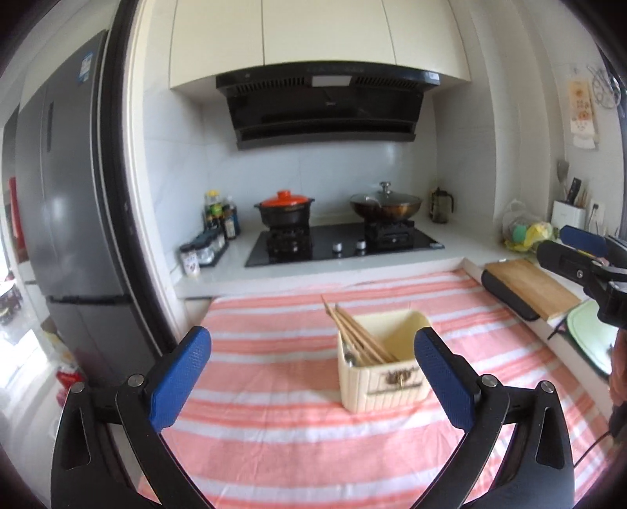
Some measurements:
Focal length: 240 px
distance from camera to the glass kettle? 1.136 m.
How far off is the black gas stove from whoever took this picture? 0.951 m.
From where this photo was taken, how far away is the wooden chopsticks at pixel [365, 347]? 0.391 m.
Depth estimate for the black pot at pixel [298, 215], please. 0.938 m.
